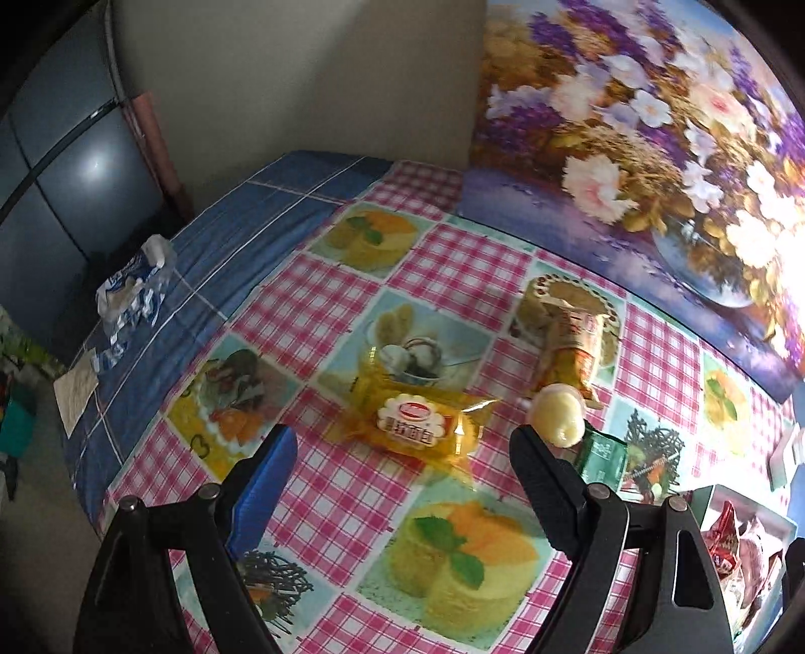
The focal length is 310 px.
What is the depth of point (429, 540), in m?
0.18
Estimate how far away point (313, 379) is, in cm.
25.8
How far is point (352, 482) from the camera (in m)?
0.21
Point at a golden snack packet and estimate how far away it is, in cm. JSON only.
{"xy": [431, 425], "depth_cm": 18.7}
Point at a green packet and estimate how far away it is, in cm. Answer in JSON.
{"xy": [599, 462], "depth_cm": 17.7}
